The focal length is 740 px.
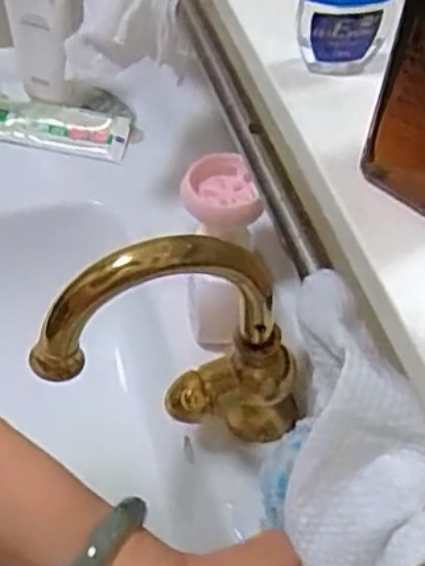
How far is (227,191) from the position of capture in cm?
57.6

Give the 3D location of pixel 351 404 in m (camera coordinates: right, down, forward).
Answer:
(0.053, 0.047, 0.286)

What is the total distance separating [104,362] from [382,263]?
49.6 cm

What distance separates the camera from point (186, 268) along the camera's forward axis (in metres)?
0.45

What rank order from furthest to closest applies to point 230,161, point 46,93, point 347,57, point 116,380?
point 46,93
point 116,380
point 230,161
point 347,57

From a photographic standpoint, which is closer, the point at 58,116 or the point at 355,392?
the point at 355,392

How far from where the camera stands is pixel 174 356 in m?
0.72

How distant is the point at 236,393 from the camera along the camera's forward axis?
56.2 centimetres

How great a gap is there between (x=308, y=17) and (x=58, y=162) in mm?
540

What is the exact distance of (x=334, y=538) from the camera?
302 millimetres

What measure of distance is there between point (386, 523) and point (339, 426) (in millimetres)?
40

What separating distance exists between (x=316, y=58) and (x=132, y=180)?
493 millimetres

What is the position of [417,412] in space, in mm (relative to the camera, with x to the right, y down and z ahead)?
(79, 50, 287)

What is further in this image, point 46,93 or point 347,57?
point 46,93

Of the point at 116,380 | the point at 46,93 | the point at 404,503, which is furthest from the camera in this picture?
the point at 46,93

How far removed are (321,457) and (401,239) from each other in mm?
91

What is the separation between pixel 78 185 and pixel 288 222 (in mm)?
468

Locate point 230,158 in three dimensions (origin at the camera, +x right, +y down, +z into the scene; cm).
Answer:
(1.4, -9.5, 57.1)

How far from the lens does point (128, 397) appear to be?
723 millimetres

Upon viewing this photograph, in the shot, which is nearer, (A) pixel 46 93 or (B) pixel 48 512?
(B) pixel 48 512

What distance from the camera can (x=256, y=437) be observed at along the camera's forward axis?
606mm

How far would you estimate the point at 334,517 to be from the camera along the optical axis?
0.30 m

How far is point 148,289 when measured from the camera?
2.314ft
